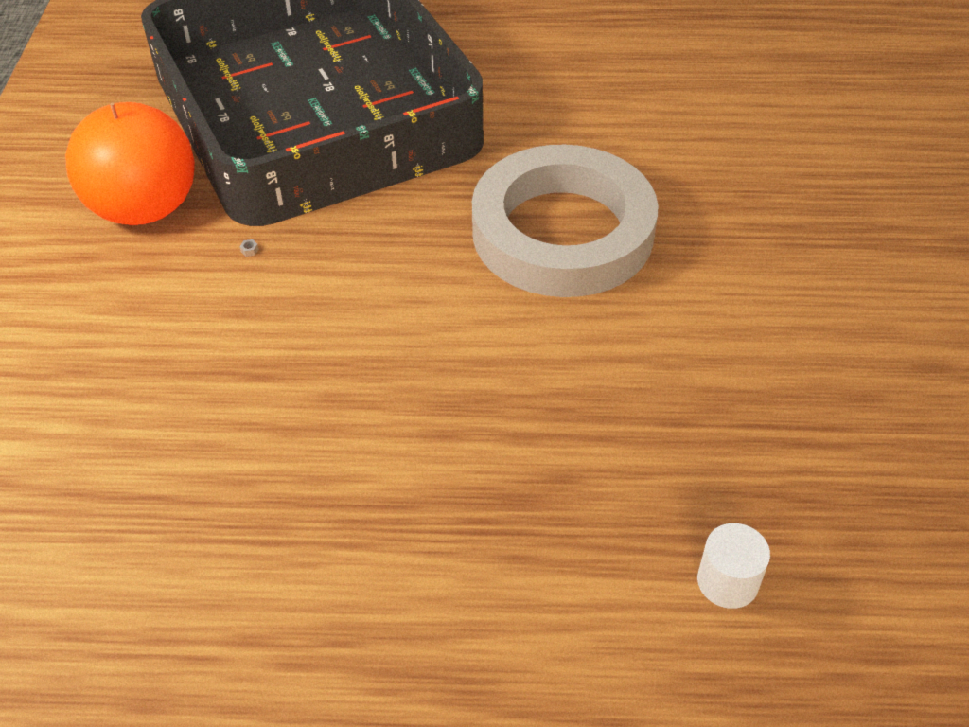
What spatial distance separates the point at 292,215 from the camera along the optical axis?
71.6cm

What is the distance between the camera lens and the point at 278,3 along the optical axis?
2.741 ft

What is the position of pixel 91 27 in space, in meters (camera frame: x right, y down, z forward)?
(-0.306, -0.261, 0.861)

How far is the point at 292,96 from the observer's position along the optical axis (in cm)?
79.7

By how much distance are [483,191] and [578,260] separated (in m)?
0.08

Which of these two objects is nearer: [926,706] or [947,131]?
[926,706]

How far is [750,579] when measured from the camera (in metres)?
0.51

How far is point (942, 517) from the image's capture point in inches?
22.25

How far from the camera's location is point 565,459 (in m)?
0.59

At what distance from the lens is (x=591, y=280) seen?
2.166ft

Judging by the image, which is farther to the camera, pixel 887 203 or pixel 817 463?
pixel 887 203

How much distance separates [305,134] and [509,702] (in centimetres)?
43.2

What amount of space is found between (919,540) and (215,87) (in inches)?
22.17

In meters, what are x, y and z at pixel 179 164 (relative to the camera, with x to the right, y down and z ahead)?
(-0.188, -0.123, 0.682)

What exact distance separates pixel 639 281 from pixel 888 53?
0.32 meters

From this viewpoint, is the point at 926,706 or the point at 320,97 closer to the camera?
the point at 926,706

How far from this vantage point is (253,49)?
835 millimetres
